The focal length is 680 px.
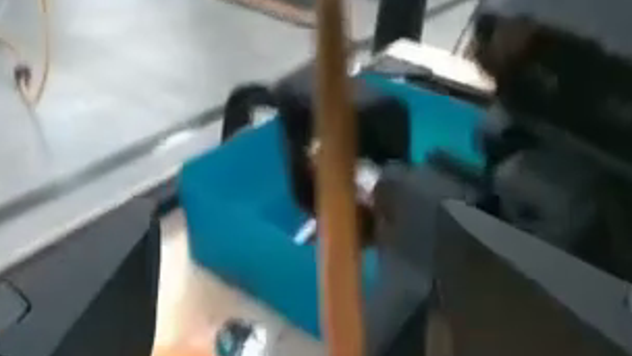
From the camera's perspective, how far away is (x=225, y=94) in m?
2.638

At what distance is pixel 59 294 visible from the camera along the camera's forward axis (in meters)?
0.070

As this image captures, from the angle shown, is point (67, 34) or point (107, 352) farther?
point (67, 34)

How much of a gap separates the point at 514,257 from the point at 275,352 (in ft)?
0.996

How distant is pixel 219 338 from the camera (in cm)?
38.0

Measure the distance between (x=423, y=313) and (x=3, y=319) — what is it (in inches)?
4.85

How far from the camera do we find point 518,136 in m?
0.192

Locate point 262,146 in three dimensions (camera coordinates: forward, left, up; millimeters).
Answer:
(514, 42, 24)

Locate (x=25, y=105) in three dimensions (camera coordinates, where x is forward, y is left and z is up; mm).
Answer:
(2358, 1067, 264)

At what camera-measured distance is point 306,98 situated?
0.212 metres

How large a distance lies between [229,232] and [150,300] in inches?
12.76

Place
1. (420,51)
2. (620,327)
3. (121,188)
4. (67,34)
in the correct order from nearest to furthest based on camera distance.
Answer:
(620,327) < (420,51) < (121,188) < (67,34)

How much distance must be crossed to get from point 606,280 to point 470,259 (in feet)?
0.060

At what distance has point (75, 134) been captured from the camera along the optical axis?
2.239m

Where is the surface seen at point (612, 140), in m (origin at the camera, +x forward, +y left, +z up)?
(0.168, -0.069, 0.009)

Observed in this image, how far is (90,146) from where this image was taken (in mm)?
2174

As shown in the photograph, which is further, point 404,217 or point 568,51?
point 404,217

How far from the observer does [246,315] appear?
0.427 metres

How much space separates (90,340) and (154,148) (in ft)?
7.305

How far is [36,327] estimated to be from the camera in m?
0.063

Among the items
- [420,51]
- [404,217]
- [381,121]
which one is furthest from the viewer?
[420,51]

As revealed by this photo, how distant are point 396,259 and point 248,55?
288.9 cm
